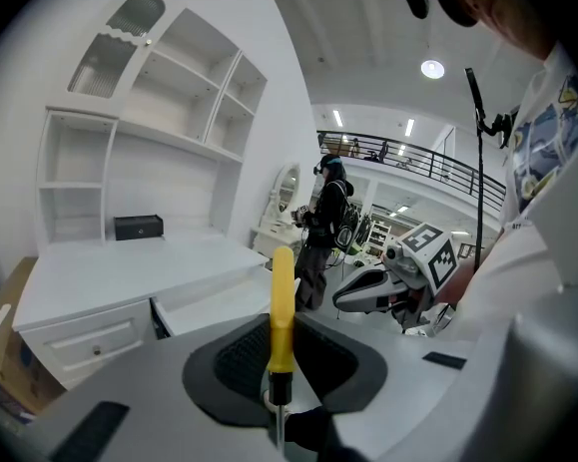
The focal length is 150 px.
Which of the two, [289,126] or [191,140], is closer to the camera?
[191,140]

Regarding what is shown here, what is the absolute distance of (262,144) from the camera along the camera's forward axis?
125.3cm

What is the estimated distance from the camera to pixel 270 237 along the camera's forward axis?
4.845ft

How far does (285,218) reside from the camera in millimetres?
1914

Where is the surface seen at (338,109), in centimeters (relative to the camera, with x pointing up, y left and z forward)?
(434.2, -178.3, 445.5)

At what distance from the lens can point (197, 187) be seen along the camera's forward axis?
0.894 m

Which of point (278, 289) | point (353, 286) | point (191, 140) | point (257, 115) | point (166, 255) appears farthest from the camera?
point (257, 115)

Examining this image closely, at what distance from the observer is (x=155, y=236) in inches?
24.02

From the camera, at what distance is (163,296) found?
1.112ft

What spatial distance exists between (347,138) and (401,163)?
68.60 inches

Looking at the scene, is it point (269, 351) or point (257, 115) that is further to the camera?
point (257, 115)

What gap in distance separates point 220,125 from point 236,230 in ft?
2.866

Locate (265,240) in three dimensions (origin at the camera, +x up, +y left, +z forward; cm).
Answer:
(-10.1, 24.3, 150.6)

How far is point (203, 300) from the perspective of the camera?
1.687 feet

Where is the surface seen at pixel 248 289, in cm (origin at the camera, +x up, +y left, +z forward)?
(-29.1, 20.2, 69.4)

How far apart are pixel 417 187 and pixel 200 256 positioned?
4654mm

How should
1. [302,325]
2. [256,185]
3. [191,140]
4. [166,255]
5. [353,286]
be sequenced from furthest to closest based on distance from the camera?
[256,185]
[191,140]
[166,255]
[353,286]
[302,325]

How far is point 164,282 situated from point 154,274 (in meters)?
0.058

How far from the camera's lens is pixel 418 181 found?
10.053 feet

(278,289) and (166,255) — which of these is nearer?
(278,289)

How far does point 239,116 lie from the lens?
2.781 ft

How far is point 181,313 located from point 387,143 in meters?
5.344

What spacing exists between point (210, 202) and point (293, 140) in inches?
49.57
